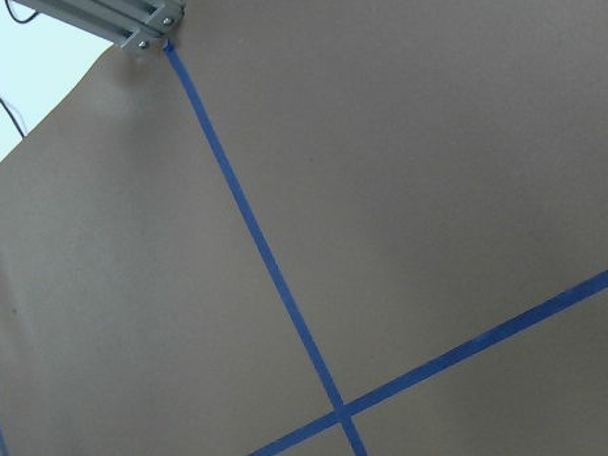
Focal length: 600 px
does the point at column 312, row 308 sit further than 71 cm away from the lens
no
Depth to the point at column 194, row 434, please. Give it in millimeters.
Roughly 533 mm.
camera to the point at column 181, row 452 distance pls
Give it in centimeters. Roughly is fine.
Its depth is about 54 cm.
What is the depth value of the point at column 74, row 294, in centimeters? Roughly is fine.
62 cm from the camera.
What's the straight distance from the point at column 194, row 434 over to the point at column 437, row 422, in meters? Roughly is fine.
Just about 0.23 m.
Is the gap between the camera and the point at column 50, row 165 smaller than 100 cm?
yes
